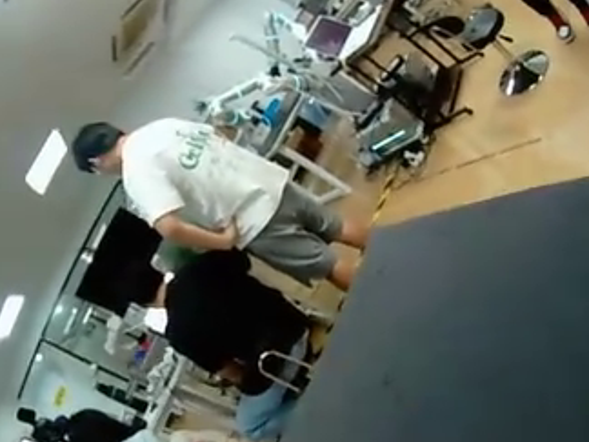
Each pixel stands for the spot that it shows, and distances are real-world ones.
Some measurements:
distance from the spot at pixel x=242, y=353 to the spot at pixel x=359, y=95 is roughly 2.1 m
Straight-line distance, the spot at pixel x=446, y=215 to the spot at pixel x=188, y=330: 1.2 m.
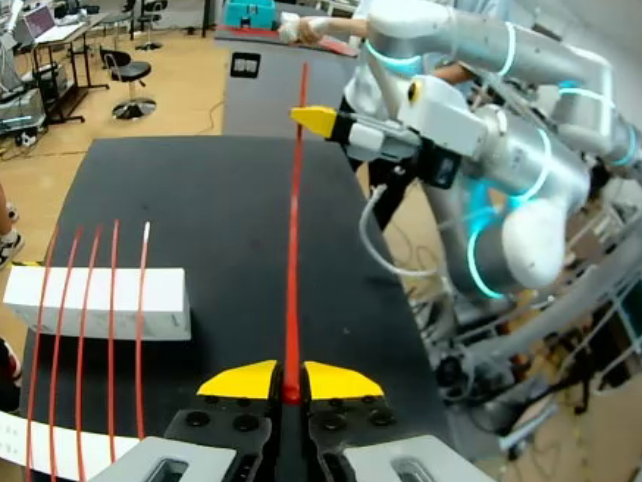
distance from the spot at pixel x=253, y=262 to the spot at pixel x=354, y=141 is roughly 0.3 m
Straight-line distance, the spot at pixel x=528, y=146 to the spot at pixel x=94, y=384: 0.6 m.
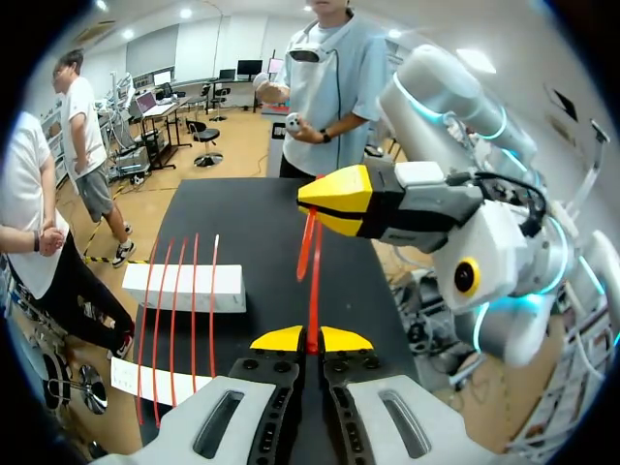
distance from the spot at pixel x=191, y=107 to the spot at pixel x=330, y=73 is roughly 4.6 m
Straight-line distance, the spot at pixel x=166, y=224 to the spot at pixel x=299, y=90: 0.7 m.
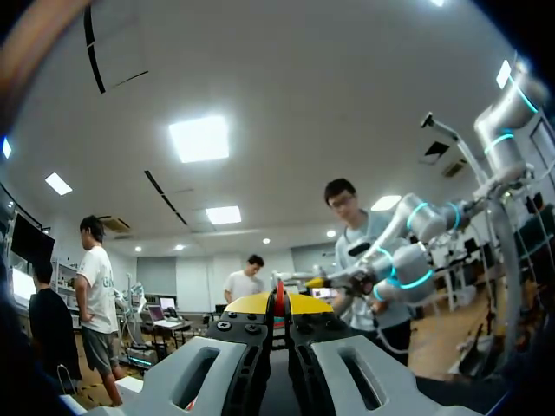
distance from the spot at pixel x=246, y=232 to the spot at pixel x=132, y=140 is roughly 3.0 m
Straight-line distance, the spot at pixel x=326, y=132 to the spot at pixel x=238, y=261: 4.1 m.
